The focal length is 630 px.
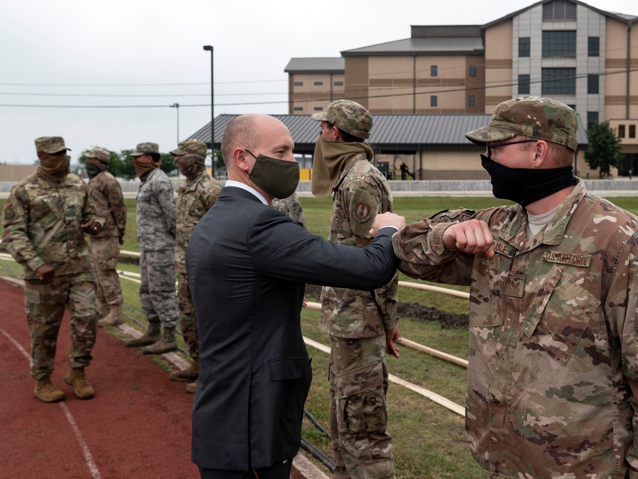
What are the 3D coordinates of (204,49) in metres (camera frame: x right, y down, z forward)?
(-7.01, -11.67, 38.87)

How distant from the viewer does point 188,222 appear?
24.0 feet

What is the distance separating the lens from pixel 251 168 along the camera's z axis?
9.67 ft

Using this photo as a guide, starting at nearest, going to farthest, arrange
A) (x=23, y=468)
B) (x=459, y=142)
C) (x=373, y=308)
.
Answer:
(x=373, y=308) → (x=23, y=468) → (x=459, y=142)

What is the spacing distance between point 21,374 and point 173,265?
7.43ft

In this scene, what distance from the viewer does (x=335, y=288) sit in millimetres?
4432

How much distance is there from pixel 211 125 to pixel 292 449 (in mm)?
45636

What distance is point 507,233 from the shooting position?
2664mm

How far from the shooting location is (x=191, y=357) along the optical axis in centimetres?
737

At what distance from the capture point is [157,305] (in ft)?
26.9

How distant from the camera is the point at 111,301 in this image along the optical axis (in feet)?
33.6

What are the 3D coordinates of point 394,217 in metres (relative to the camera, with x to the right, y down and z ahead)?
(0.38, -0.11, 3.13)

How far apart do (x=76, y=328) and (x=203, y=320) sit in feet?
15.1

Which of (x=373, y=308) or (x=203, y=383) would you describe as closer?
(x=203, y=383)

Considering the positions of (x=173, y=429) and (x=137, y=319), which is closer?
(x=173, y=429)

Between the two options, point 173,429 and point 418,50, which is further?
point 418,50

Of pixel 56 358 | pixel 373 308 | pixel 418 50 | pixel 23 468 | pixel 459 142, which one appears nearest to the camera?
pixel 373 308

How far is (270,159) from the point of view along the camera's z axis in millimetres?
2937

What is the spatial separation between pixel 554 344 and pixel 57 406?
5.77m

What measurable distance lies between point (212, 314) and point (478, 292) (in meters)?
1.17

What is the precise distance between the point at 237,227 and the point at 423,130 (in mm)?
45550

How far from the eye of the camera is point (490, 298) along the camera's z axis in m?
2.71

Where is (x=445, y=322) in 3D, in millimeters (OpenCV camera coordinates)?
(1886, 1234, 9322)
